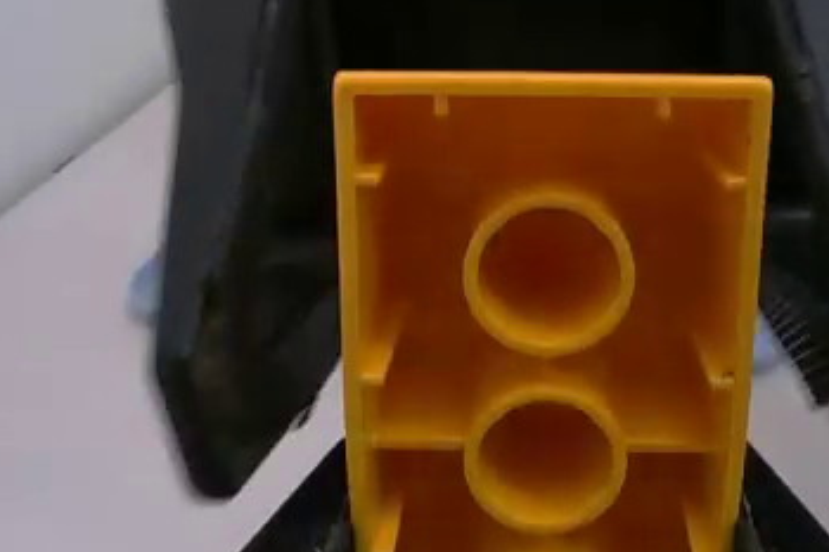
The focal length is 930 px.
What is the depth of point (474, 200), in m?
0.079
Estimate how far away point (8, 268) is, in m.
0.578
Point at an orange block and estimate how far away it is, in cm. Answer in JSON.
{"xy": [550, 228], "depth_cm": 8.1}
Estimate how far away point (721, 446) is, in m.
0.076
